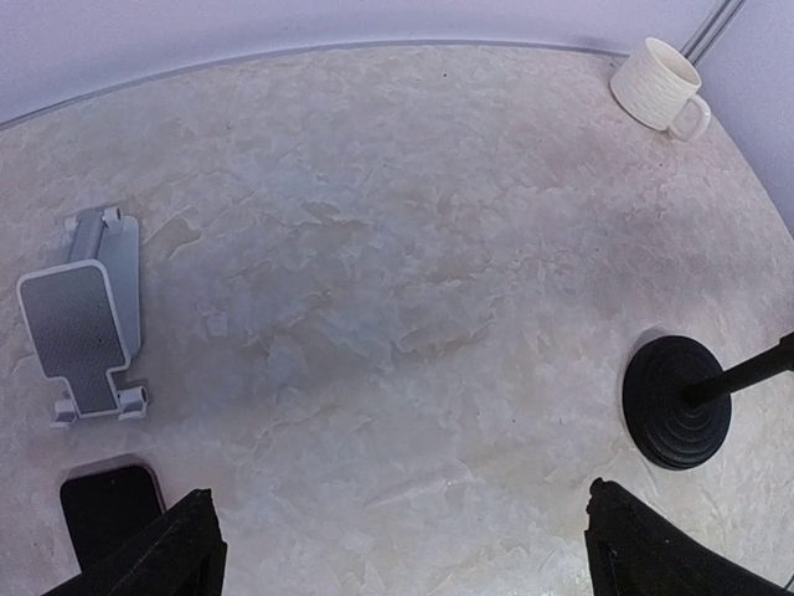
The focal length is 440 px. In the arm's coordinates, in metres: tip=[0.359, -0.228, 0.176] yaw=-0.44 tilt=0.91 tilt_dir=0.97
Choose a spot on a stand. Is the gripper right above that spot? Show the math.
Stand: at (676, 385)
Going straight down, the gripper lands at: (347, 502)
Gap right in the image ≈ 0.262 m
Gap up in the image ≈ 0.068 m
Image right, in the arm's axes = (cos(yaw), sin(yaw)) = (cos(-0.44), sin(-0.44)) = (0.905, -0.426)
Image up, in the arm's axes = (-sin(yaw), cos(yaw)) = (0.426, 0.905)
Move = gap right * image right + gap up * image up = 0.262 * (0.905, -0.426) + 0.068 * (0.426, 0.905) = (0.266, -0.050) m
Goal = tip + move = (0.359, -0.228) + (0.266, -0.050) = (0.625, -0.278) m
Distance to move = sqrt(0.266^2 + (-0.050)^2) = 0.271 m
Lined up (within 0.02 m)? 0.271 >= 0.02, so no
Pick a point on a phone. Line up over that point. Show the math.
Phone: at (108, 505)
Going straight down, the gripper lands at: (347, 502)
Gap right in the image ≈ -0.147 m
Gap up in the image ≈ -0.017 m
Image right, in the arm's axes = (cos(yaw), sin(yaw)) = (cos(-0.44), sin(-0.44)) = (0.905, -0.426)
Image up, in the arm's axes = (-sin(yaw), cos(yaw)) = (0.426, 0.905)
Move = gap right * image right + gap up * image up = -0.147 * (0.905, -0.426) + (-0.017) * (0.426, 0.905) = (-0.140, 0.047) m
Goal = tip + move = (0.359, -0.228) + (-0.140, 0.047) = (0.219, -0.181) m
Distance to move = sqrt((-0.140)^2 + 0.047^2) = 0.148 m
Lined up before moving (within 0.02 m)? 0.148 >= 0.02, so no
